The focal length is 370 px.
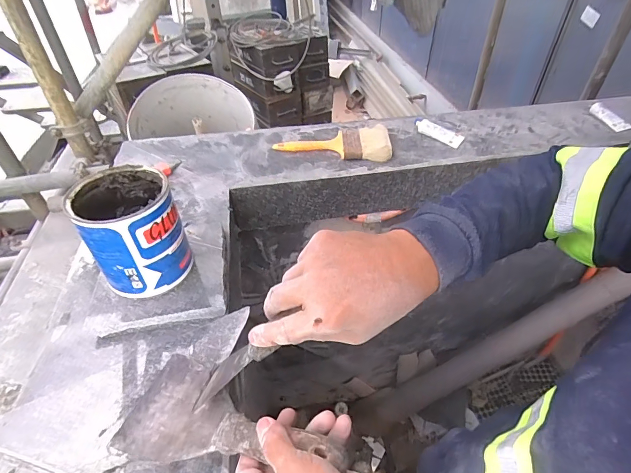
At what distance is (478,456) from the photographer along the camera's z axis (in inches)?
11.99

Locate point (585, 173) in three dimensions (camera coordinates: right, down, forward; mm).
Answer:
(240, -56, 314)

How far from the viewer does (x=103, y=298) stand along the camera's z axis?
442 mm

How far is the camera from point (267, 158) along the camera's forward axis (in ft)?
2.26

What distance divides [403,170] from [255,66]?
1.31 metres

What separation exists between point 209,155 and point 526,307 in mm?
1127

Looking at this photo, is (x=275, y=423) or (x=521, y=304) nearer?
(x=275, y=423)

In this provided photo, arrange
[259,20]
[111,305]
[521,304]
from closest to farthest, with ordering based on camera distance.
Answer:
[111,305] → [521,304] → [259,20]

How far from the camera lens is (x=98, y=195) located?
422 millimetres

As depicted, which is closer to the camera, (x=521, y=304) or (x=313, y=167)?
(x=313, y=167)

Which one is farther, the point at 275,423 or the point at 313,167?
the point at 313,167

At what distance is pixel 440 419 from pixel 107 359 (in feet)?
4.20

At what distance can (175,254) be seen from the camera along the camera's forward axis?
428 millimetres

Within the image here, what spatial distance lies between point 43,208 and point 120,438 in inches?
42.06

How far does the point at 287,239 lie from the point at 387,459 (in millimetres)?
964

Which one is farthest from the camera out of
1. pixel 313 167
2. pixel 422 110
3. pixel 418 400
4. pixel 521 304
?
pixel 422 110

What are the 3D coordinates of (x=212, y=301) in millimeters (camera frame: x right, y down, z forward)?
(-120, 76, 434)

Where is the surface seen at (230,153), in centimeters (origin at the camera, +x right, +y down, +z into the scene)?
(-15.8, -15.7, 69.1)

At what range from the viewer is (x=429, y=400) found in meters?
1.35

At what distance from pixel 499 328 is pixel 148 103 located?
128.7 cm

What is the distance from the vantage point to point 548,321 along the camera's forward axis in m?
1.14

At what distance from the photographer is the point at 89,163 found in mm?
1060

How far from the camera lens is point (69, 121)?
0.98 m
